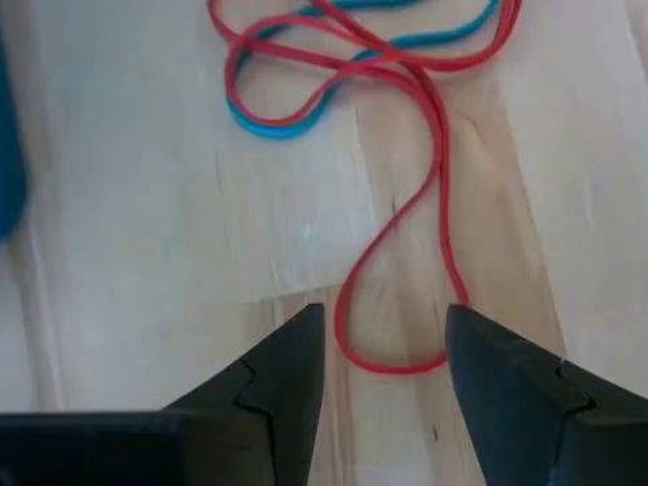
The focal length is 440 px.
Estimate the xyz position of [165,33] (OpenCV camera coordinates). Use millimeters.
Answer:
(-47, -62, 131)

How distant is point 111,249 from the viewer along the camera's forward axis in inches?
4.92

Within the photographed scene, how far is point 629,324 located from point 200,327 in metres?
0.12

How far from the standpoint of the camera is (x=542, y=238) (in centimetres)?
12.0

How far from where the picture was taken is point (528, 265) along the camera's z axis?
0.12 meters

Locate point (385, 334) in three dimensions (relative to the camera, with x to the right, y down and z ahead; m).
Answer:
(0.017, 0.025, 0.119)

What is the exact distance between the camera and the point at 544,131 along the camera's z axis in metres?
0.12

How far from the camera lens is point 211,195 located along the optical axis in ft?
0.41

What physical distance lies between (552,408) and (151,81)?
5.08 inches

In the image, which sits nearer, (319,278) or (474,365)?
(474,365)

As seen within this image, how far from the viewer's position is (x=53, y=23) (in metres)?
0.13

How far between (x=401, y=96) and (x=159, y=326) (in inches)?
3.70

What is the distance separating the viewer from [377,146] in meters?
0.12

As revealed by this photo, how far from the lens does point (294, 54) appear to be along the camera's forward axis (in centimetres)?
12.8

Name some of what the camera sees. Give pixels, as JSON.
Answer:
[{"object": "red band", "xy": [401, 292]}]

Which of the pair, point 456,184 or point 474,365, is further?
point 456,184

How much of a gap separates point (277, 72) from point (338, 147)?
1.13 inches
